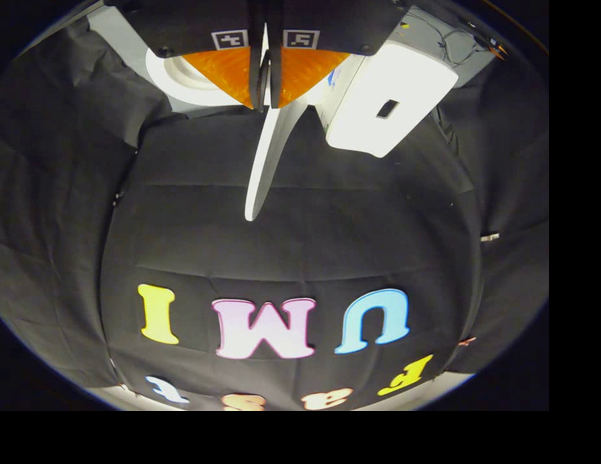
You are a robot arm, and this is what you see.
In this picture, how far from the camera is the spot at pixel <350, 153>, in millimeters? about 887 millimeters
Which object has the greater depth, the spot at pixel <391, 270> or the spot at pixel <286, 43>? the spot at pixel <391, 270>
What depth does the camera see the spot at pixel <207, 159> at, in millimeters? about 846 millimeters
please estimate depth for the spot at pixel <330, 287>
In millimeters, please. about 688 millimeters
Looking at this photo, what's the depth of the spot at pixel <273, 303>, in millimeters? about 664 millimeters
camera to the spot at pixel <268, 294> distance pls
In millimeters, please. about 673 millimeters
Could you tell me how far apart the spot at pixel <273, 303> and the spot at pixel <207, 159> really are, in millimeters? about 699 millimeters
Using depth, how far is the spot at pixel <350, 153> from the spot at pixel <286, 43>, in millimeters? about 916 millimeters
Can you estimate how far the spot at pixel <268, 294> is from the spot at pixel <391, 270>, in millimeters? about 480 millimeters
